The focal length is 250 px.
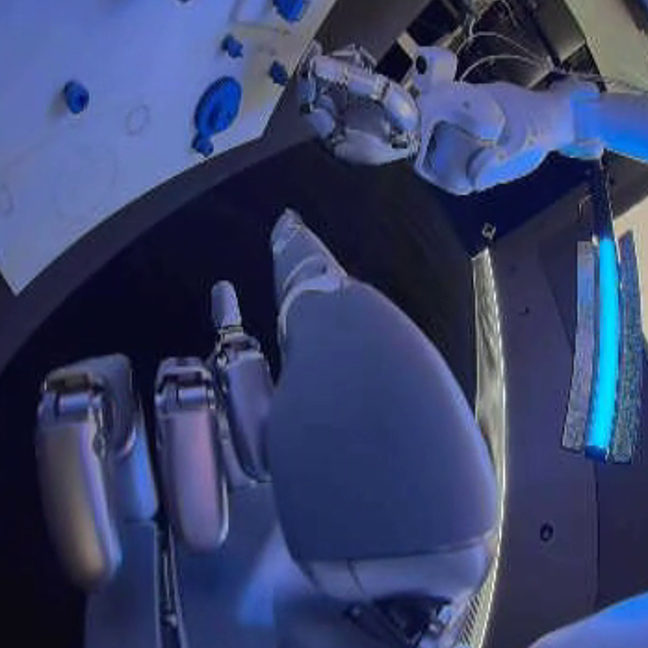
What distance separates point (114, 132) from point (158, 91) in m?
0.05

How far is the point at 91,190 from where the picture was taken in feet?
0.49

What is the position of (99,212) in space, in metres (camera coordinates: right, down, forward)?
(-0.218, -0.092, 0.174)

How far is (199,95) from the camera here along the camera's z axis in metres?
0.19

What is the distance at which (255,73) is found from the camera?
23.8cm

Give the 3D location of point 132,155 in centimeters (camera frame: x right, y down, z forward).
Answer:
(-17.5, -13.0, 17.0)

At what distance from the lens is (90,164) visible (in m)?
0.13

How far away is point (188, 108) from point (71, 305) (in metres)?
0.23

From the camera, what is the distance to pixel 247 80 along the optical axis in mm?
239

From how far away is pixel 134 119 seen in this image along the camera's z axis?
0.476ft

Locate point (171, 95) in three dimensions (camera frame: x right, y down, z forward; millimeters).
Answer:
(-132, -168, 163)

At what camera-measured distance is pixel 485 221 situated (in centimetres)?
237.3

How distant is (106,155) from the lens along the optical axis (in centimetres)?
14.1

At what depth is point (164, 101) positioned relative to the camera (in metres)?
0.16
